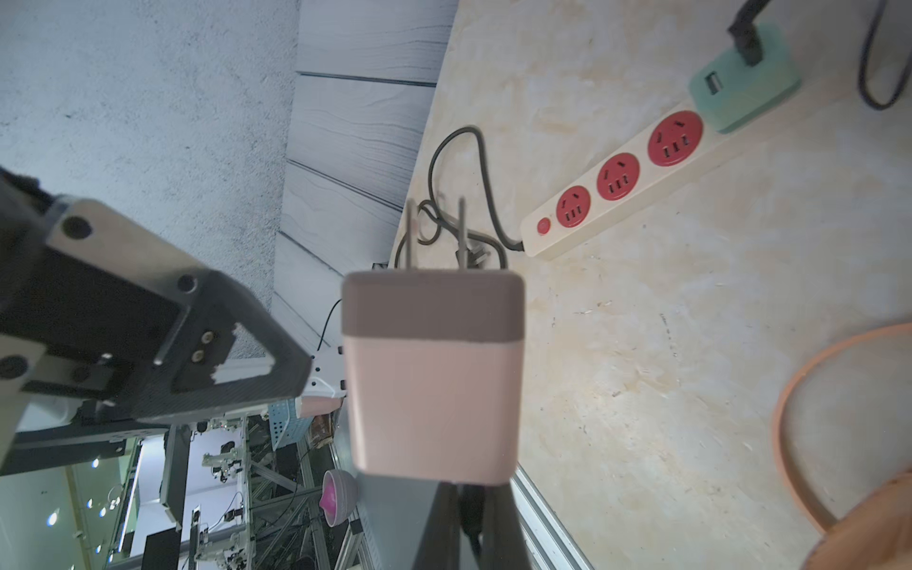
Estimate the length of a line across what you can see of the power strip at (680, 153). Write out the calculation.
Real size ≈ 5.3 cm
Endpoints: (661, 119), (695, 180)
Size in pixels = √((695 - 661)² + (180 - 119)²) = 70 px
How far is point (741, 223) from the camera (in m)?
0.233
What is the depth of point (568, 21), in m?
0.360
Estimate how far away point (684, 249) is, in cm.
26.1
